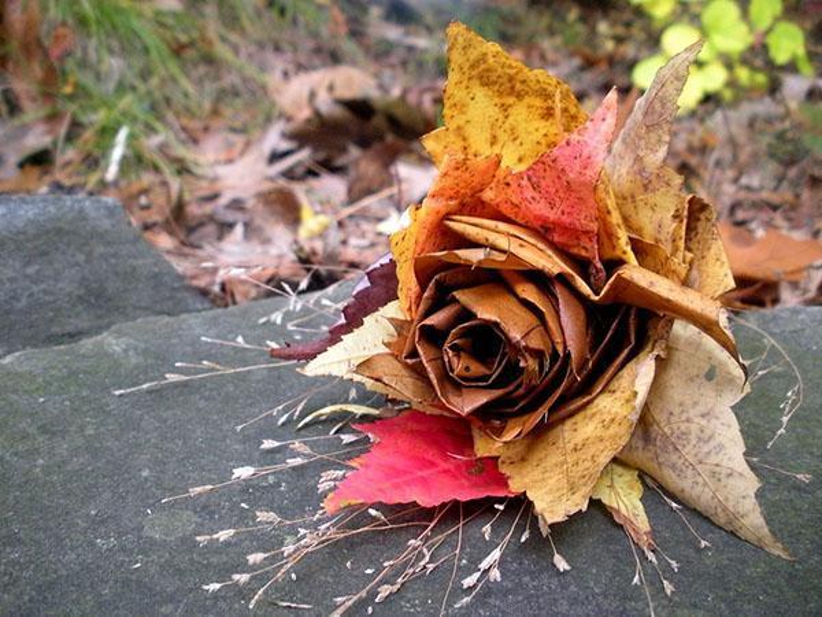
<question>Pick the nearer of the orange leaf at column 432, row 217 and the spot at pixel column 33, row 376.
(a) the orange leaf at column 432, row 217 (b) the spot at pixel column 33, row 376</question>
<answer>a</answer>
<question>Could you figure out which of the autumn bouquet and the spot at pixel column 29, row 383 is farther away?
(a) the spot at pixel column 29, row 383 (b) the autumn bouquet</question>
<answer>a</answer>
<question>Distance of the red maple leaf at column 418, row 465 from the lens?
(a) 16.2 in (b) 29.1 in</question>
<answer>a</answer>
